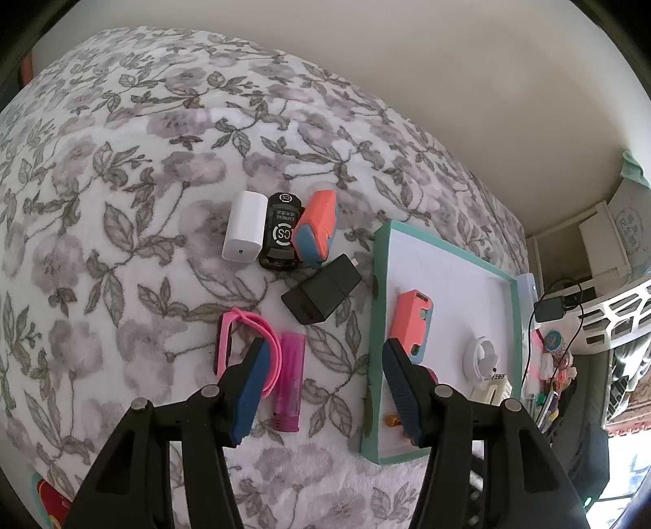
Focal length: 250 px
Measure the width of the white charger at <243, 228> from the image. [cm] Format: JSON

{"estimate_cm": 2.7}

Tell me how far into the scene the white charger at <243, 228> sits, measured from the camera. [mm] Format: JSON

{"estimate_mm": 162}

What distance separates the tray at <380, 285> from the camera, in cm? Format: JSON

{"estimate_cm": 22.2}

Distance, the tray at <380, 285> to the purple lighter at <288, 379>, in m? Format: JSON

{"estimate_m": 0.114}

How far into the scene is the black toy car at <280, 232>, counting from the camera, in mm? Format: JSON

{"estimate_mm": 189}

